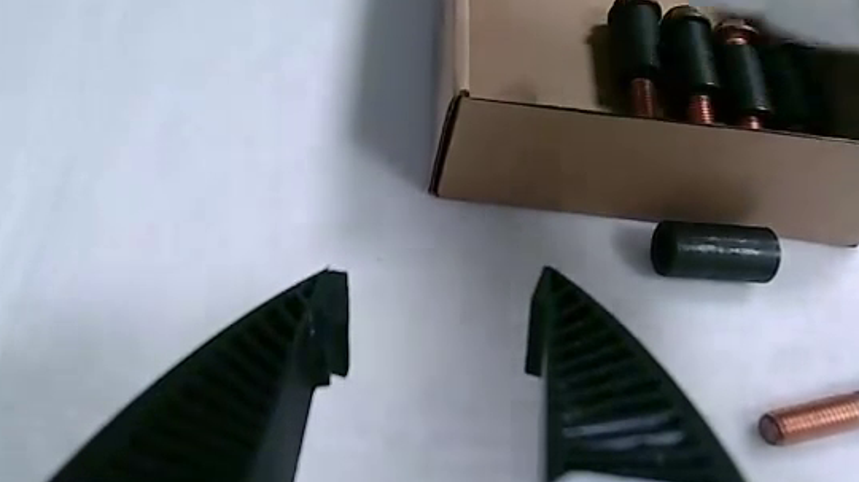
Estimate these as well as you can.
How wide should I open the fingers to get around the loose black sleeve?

0.018m

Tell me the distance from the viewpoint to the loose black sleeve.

0.227m

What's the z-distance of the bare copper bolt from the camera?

0.208m

